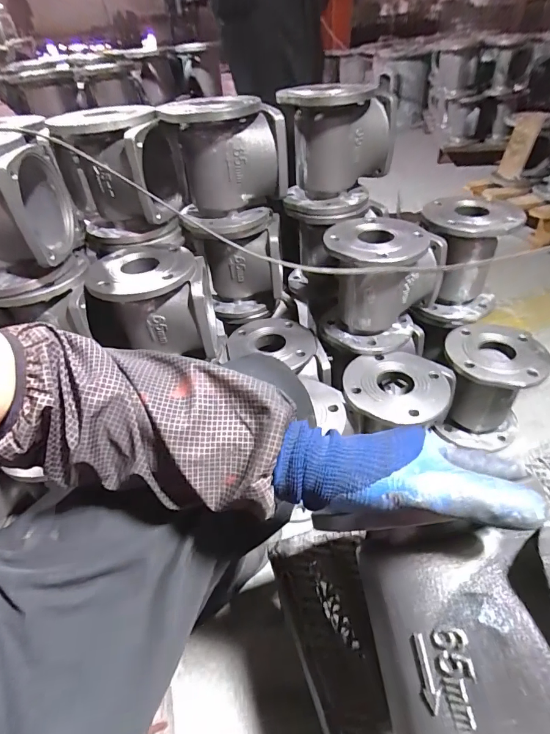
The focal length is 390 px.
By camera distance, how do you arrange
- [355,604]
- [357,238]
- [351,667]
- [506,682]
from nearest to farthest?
[506,682]
[351,667]
[355,604]
[357,238]

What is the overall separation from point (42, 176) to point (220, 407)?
567 mm

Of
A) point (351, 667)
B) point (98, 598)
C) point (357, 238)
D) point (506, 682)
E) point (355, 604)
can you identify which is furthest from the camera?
point (357, 238)

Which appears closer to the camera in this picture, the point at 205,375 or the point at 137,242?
the point at 205,375

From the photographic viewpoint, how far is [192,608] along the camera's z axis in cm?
31.8

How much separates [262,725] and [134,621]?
13.99 inches

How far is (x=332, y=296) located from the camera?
90.3cm

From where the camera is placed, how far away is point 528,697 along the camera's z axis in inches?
8.67

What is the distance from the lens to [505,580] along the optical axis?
0.247 metres

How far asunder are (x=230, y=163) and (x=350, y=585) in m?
0.666

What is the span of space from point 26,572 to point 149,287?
43.2cm

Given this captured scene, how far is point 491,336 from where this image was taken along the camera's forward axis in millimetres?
755

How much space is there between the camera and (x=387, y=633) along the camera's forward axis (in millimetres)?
298

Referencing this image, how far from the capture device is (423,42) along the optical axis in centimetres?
218.2

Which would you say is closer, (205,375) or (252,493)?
(252,493)

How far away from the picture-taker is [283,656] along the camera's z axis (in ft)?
1.836

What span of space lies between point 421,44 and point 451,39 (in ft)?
0.615

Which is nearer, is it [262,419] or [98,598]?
[262,419]

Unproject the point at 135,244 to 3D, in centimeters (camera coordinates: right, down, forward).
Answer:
(-25.6, -22.5, 71.7)

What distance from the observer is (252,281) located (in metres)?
0.831

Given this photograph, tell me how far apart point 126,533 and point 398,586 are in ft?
0.679

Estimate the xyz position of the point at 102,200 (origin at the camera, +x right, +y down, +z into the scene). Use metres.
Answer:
(-0.314, -0.302, 0.712)

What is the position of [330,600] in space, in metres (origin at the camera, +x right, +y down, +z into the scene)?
(0.062, 0.263, 0.440)
